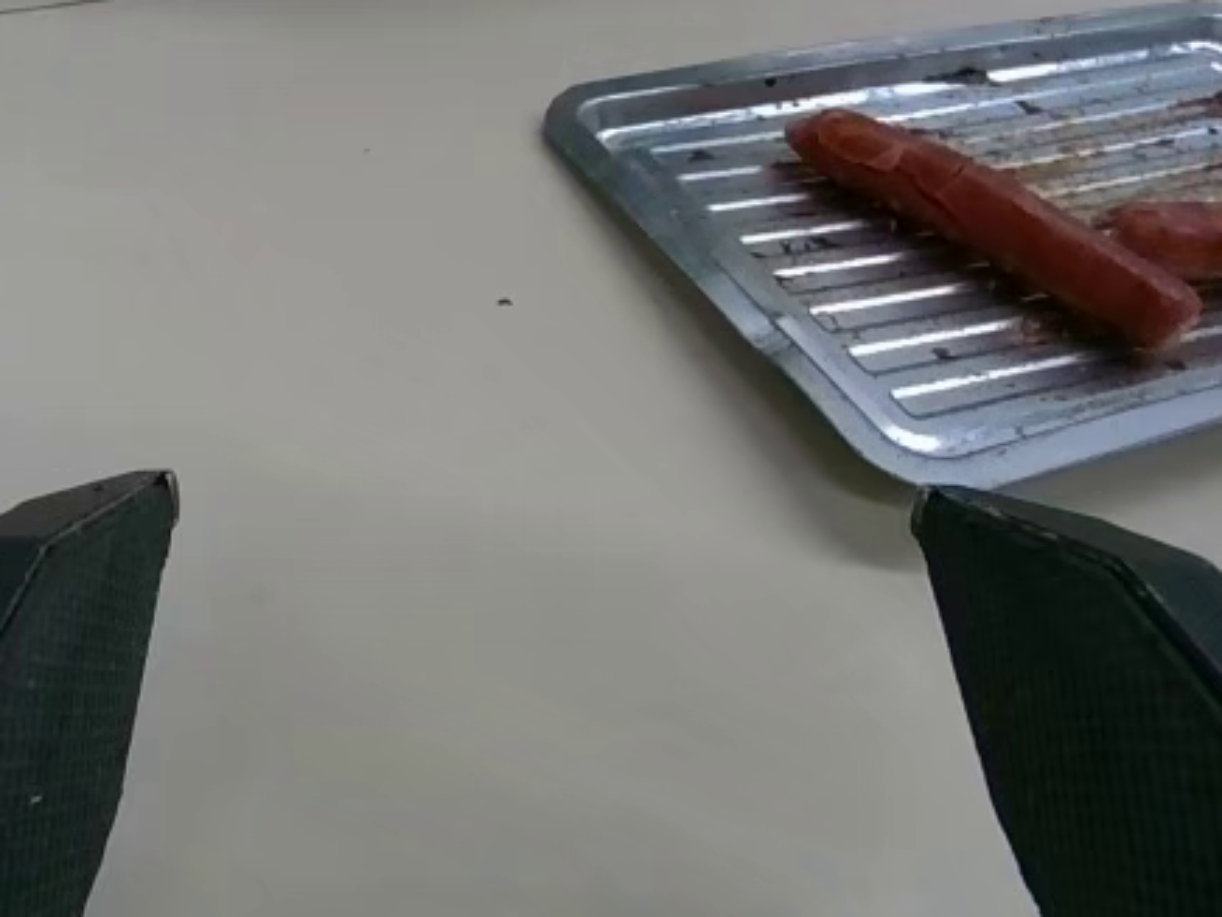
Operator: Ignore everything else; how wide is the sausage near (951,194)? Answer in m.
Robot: 0.016
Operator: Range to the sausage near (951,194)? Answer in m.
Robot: 0.230
